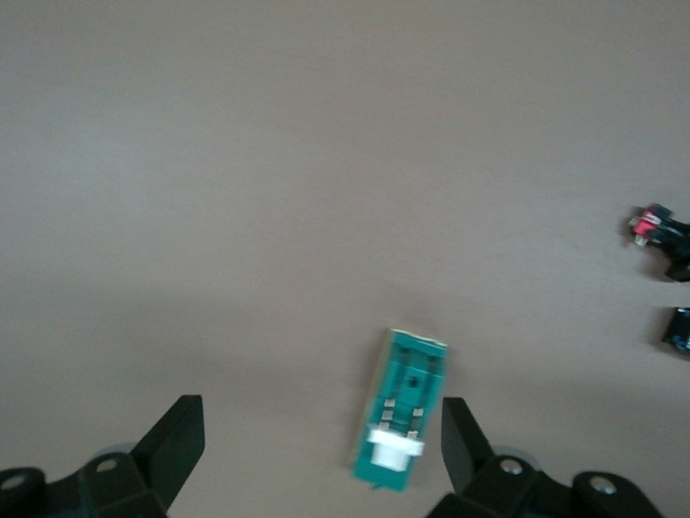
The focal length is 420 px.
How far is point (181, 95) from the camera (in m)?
0.369
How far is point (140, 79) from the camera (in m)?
0.371
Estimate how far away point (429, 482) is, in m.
0.354
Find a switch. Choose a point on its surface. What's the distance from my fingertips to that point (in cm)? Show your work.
Where the fingertips would meet: at (322, 421), depth ≈ 16.4 cm
Switch: at (400, 422), depth ≈ 31.1 cm
Ahead = object depth - fingertip depth = 31.1 - 16.4 = 14.7 cm
Right of the fingertips ≈ 4.9 cm
Down from the fingertips ≈ 5.6 cm
Total distance = √(ahead² + right² + down²) = √(14.7² + 4.9² + 5.6²) = 16.5 cm
